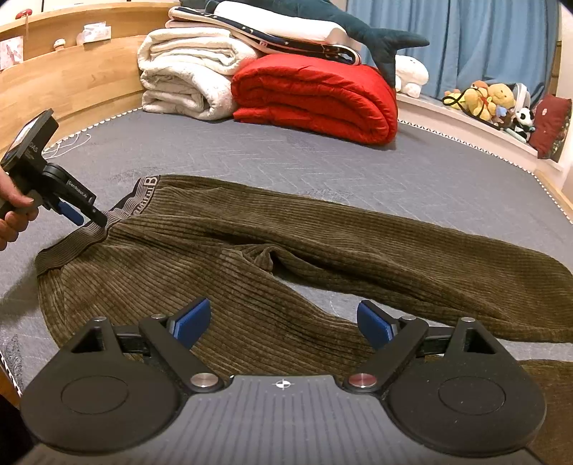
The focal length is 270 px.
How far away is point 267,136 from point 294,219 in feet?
1.60

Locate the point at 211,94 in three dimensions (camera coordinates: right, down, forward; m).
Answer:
(-0.277, -0.542, 0.866)

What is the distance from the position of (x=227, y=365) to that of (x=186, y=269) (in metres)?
0.14

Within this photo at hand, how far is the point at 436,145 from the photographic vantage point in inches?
37.75

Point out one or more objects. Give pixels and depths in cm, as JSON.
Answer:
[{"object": "grey mattress", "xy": [447, 178], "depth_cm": 68.5}, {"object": "plush shark", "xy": [322, 14], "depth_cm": 76.6}, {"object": "folded red quilt", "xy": [315, 96], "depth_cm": 77.7}]

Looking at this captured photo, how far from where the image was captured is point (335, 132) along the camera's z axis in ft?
2.77

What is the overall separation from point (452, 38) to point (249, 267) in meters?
2.06

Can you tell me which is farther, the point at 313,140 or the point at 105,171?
the point at 313,140

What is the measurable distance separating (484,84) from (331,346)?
1797 mm

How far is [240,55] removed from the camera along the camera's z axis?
829 mm

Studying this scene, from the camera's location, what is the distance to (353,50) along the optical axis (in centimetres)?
76.2

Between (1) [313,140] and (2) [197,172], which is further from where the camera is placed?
(1) [313,140]

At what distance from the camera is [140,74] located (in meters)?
1.00

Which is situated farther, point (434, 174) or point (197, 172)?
point (434, 174)

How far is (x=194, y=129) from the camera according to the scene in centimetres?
87.3

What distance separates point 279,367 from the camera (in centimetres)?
24.2

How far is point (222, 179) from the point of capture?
22.50 inches

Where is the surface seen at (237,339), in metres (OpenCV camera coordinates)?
(-0.050, 0.103, 0.262)
